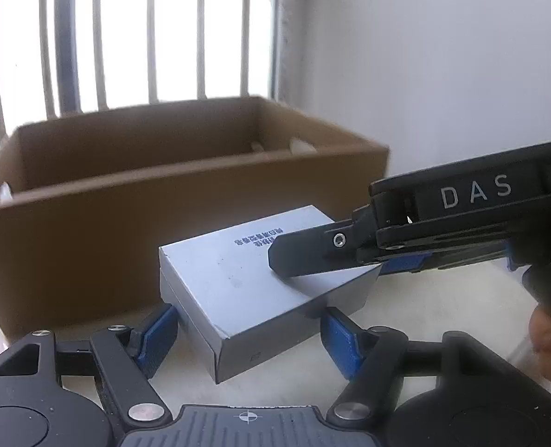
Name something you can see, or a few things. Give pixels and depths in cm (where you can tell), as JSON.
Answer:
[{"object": "cardboard box", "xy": [137, 226]}, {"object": "grey carton", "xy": [244, 277], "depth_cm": 13.0}]

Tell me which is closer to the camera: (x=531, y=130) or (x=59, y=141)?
(x=59, y=141)

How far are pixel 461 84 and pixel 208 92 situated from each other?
0.545 metres

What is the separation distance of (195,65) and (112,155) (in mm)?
402

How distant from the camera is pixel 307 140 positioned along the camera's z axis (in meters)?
0.428

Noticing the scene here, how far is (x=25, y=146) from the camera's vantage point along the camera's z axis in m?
0.335

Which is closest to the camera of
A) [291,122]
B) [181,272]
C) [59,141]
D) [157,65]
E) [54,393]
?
[54,393]

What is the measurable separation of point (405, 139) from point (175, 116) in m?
0.532

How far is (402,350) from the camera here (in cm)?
8.8

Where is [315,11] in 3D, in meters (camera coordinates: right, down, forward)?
(0.112, -0.539, 0.771)

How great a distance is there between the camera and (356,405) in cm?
6.4

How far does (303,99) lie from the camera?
89.3cm

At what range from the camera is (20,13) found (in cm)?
45.1

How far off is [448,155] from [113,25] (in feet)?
2.407

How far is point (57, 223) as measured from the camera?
0.527 ft

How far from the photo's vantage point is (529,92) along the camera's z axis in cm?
46.1

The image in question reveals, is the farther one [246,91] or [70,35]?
[246,91]

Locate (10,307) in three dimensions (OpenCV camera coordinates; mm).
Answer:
(-170, 54, 173)
